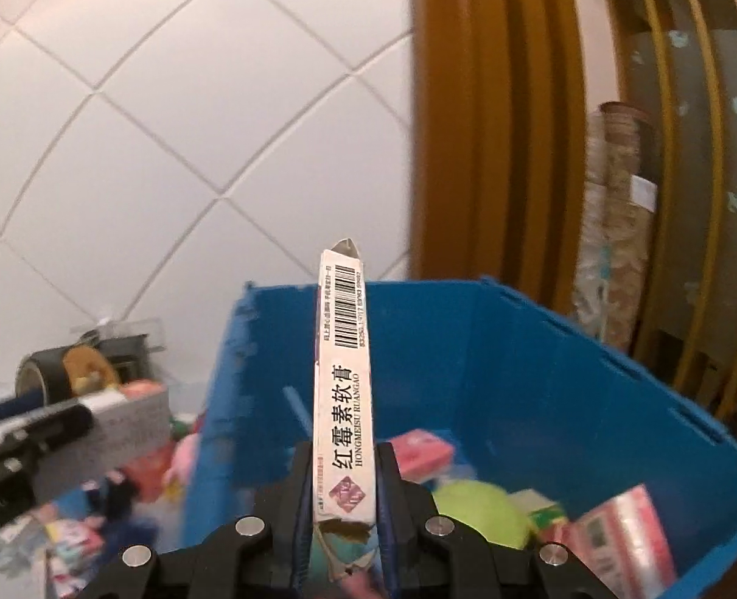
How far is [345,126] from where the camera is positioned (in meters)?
0.794

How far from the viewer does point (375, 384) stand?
627mm

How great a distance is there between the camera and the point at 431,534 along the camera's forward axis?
2.68 inches

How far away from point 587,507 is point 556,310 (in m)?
0.707

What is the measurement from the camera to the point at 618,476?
297 mm

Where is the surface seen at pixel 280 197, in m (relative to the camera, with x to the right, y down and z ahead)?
(-0.190, -0.229, 0.794)

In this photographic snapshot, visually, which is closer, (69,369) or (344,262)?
(344,262)

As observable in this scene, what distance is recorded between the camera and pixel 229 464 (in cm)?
17.6

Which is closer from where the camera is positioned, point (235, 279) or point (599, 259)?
point (235, 279)

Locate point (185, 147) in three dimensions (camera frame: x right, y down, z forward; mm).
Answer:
(-382, -341, 694)

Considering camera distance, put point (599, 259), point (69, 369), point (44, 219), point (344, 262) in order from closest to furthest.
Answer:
point (344, 262) < point (69, 369) < point (44, 219) < point (599, 259)

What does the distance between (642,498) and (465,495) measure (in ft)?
0.606

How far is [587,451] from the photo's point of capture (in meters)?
0.350

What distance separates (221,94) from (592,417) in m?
0.872

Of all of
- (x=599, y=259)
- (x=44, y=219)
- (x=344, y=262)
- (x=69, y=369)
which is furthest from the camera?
(x=599, y=259)

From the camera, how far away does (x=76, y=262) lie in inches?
26.13

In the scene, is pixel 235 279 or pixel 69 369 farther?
pixel 235 279

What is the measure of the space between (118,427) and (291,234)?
71.3cm

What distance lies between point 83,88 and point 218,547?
3.124 feet

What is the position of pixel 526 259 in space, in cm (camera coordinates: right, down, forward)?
(38.9, -10.7, 86.7)

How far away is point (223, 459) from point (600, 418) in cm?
37.6

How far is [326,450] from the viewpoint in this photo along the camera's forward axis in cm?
10.0

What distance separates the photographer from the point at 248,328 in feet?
1.198
